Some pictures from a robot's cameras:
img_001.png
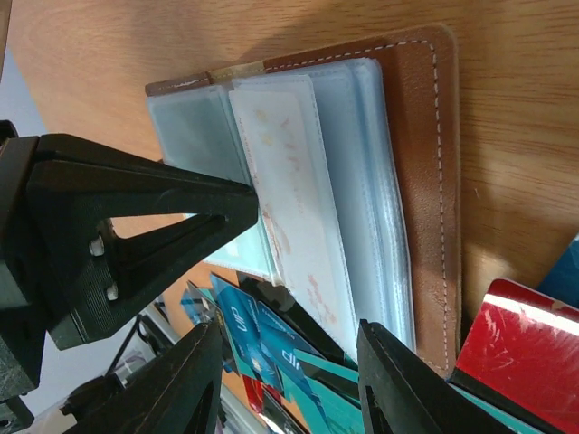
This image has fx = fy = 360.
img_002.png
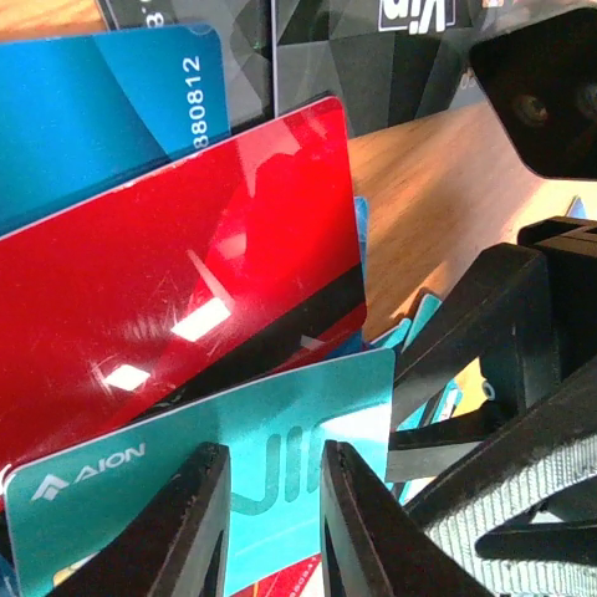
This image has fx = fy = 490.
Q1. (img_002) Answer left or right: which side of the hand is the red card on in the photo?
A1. left

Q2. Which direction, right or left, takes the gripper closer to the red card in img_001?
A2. right

